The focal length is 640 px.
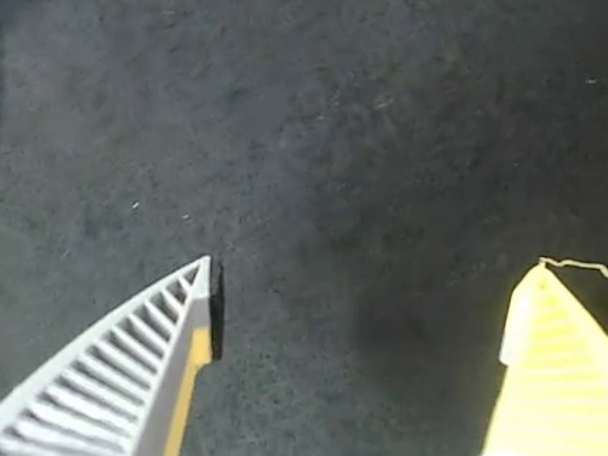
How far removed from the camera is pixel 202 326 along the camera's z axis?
0.384ft

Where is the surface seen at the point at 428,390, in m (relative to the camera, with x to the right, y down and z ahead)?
(0.029, 0.039, 0.159)

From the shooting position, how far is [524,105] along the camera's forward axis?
0.16 metres

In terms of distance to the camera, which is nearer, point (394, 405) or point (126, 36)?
point (394, 405)

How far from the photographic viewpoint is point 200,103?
19.1cm

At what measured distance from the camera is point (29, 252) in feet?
0.69

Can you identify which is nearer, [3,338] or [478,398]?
[478,398]

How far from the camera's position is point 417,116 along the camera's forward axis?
0.542ft

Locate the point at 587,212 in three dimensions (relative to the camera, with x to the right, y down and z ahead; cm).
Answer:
(6.3, -0.4, 14.9)

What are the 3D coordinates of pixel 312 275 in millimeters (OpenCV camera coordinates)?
(2, 12, 172)

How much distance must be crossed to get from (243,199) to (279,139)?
0.02 metres

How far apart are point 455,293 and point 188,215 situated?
7.9cm

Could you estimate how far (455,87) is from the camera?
0.16 meters

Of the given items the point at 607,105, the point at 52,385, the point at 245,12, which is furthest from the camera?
the point at 245,12

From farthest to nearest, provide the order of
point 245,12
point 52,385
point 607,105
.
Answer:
1. point 245,12
2. point 607,105
3. point 52,385

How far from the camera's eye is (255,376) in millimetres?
176

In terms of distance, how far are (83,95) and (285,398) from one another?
0.12 m

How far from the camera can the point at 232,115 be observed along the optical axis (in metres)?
0.19

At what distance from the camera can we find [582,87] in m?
0.15

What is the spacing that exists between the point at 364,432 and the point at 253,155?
0.08 metres

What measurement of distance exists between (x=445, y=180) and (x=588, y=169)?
31 mm

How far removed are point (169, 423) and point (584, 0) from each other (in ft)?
0.42

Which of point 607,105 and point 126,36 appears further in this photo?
point 126,36
